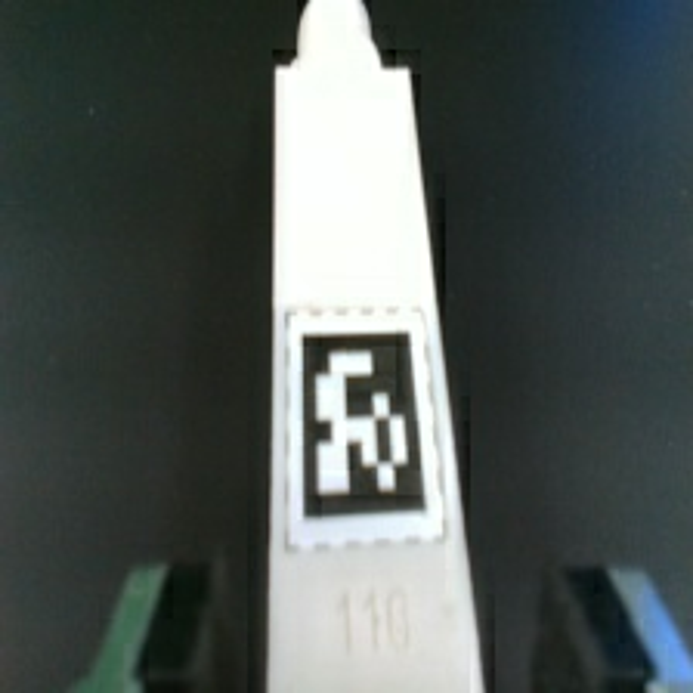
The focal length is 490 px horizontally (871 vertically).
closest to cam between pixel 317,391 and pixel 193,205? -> Pixel 317,391
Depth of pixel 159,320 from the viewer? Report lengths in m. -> 0.123 metres
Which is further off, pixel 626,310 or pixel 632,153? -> Pixel 632,153
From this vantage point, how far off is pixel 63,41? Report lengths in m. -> 0.154 metres
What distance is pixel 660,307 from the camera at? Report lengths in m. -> 0.135 metres
